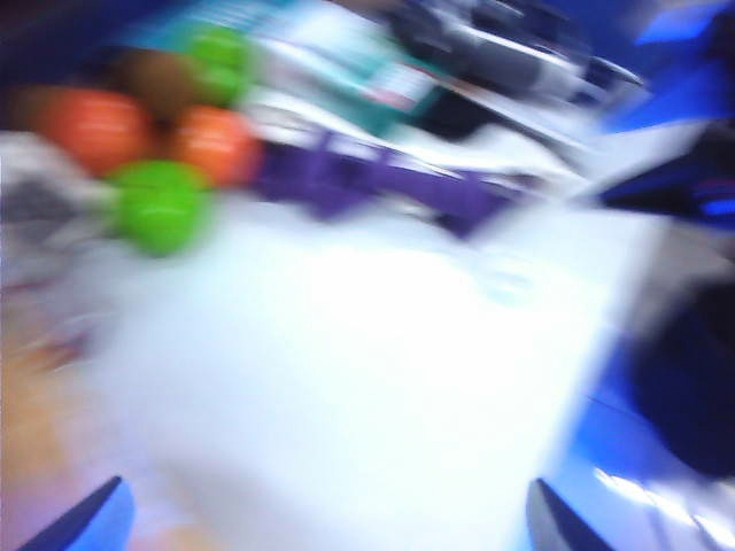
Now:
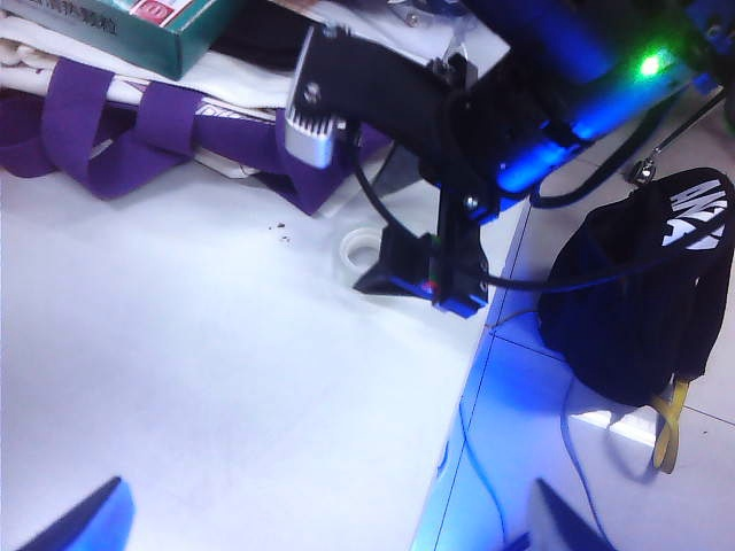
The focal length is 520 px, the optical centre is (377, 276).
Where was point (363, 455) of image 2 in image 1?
[500, 424]
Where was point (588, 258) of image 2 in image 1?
[687, 329]
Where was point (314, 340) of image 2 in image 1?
[463, 337]
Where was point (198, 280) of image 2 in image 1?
[378, 284]
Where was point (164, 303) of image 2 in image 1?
[355, 297]
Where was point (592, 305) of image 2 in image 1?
[688, 375]
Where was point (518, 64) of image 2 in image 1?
moved
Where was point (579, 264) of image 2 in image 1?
[677, 334]
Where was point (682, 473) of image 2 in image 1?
out of view
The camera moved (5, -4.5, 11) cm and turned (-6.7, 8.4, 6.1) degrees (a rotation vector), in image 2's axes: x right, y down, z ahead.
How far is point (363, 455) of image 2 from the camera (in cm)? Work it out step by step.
Same point in image 1: (500, 424)
Lens distortion: small
Without the rotation = (500, 424) rotated by (6.7, -8.4, -6.1) degrees = (431, 348)
Disparity in y = 348 - 455 = -107 px
Pixels from centre = 348 - 276 = 72 px
Depth = (focal length × move down - pixels from centre × move ahead) / disparity = (520 × (-4.5) - 72 × 11) / (-107) = (-2340 - 792) / (-107) = -3132 / (-107) = 29.3 cm
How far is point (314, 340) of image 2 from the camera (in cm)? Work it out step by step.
Same point in image 1: (463, 337)
Lens distortion: small
Without the rotation = (463, 337) rotated by (6.7, -8.4, -6.1) degrees = (388, 270)
Disparity in x = 388 - 314 = 74 px
Pixels from centre = 388 - 377 = 11 px
Depth = (focal length × move right - pixels from centre × move ahead) / disparity = (520 × 5 - 11 × 11) / 74 = (2600 - 121) / 74 = 2479 / 74 = 33.5 cm
